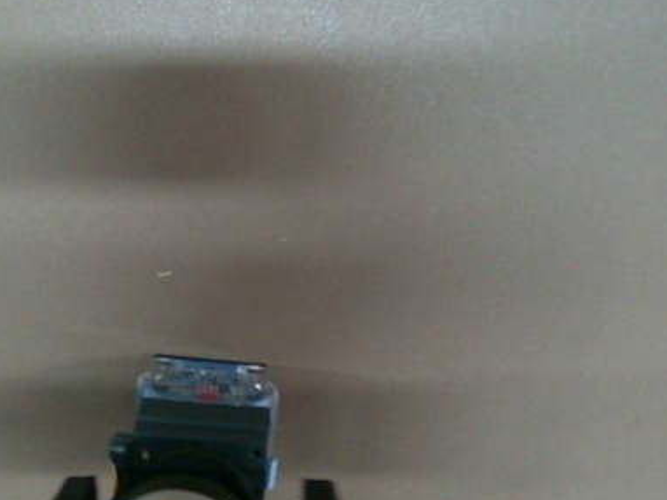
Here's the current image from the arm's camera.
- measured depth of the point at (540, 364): 20 cm
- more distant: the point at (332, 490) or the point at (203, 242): The point at (203, 242)
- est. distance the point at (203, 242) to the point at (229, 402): 4 cm
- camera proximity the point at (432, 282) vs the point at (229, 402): The point at (229, 402)
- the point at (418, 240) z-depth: 19 cm
